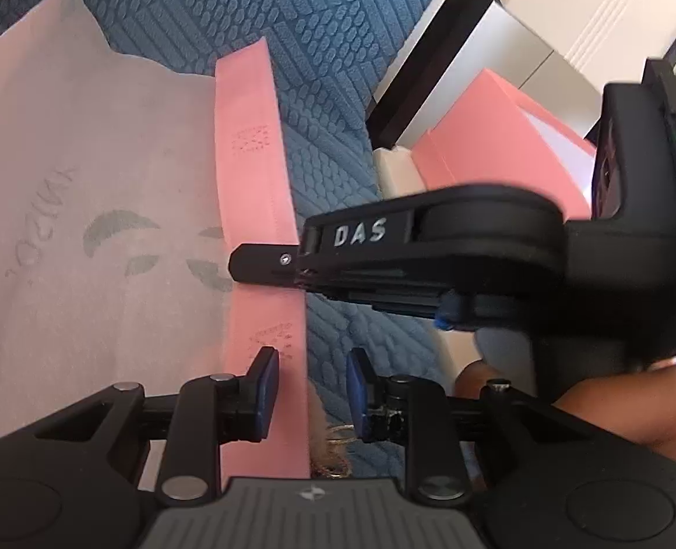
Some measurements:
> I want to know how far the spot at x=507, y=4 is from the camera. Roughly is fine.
Along the camera's viewing axis, the spot at x=507, y=4 is 31 centimeters out.
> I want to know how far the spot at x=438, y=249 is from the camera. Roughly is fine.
Along the camera's viewing axis, the spot at x=438, y=249 is 10 centimeters out.
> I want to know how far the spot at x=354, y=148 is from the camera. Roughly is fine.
Along the camera's viewing axis, the spot at x=354, y=148 is 36 centimeters out.
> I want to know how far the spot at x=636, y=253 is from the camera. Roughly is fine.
Along the camera's viewing axis, the spot at x=636, y=253 is 9 centimeters out.
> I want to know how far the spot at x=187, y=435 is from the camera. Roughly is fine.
Along the camera's viewing axis, the spot at x=187, y=435 is 7 centimeters out.
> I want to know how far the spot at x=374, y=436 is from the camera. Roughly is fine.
Along the camera's viewing axis, the spot at x=374, y=436 is 10 centimeters out.
